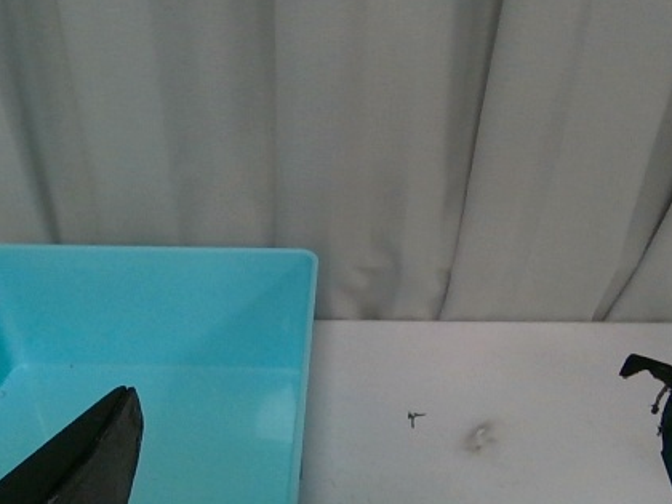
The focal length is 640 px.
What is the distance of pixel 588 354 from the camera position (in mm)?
516

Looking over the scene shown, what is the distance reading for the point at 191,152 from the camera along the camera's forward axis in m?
0.437

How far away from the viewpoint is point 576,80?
1.314 feet

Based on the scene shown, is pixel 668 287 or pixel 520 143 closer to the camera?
pixel 520 143

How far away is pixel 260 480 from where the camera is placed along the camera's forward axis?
395 mm

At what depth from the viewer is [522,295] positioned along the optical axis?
52.4 cm

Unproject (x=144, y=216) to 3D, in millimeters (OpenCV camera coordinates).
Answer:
(-139, -26, 464)

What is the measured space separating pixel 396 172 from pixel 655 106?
6.82 inches

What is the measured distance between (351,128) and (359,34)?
0.062m

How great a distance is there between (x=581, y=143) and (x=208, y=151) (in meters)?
0.252

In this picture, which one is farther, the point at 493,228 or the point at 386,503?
the point at 493,228

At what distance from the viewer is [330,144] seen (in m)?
0.428

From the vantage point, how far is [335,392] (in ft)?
1.536

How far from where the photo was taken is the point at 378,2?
1.232 feet

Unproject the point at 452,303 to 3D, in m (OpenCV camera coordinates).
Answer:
(0.096, 0.042, 0.529)

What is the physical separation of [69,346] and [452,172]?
1.017ft

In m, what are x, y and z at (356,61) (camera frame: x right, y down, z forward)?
(0.012, -0.118, 0.395)

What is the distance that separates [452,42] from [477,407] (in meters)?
0.251

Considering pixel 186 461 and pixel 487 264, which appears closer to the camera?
pixel 186 461

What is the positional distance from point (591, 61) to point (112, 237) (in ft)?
1.150

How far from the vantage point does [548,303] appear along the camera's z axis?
1.742 feet
